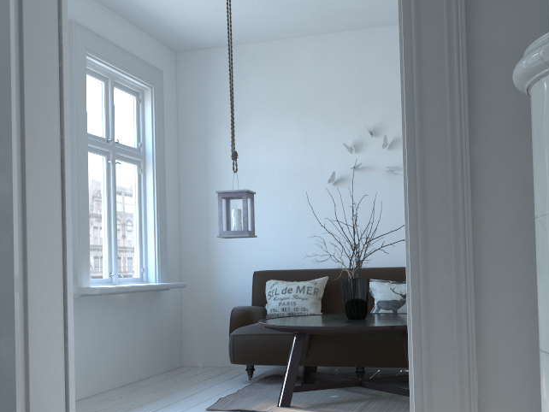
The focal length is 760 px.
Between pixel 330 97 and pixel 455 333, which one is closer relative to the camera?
pixel 455 333

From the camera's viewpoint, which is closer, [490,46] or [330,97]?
[490,46]

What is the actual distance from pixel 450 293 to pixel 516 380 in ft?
0.99

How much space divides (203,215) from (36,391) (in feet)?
13.6

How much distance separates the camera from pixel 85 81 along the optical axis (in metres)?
5.15

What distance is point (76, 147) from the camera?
499cm

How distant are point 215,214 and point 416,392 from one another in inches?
182

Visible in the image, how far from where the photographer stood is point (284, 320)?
495 cm

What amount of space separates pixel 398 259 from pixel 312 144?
47.4 inches

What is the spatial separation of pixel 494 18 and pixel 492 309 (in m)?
0.82

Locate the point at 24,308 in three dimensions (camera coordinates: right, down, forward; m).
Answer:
(-0.86, 0.35, 2.56)

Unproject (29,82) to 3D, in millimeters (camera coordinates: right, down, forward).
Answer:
(-861, -434, 2656)

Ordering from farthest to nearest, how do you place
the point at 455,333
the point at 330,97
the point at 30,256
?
the point at 330,97, the point at 30,256, the point at 455,333

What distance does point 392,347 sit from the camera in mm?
5165

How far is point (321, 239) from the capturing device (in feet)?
20.9

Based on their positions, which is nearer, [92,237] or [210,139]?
[92,237]

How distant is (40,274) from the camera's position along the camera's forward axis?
2.64 meters

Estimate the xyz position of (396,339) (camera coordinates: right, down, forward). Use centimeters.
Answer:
(83, 91, 517)

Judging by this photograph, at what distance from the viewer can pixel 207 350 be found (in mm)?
6579

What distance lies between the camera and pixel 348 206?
6326 mm

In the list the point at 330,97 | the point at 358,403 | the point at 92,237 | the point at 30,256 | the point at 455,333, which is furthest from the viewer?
the point at 330,97

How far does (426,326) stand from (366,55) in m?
4.53

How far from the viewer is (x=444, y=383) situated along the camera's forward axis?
2.12 meters
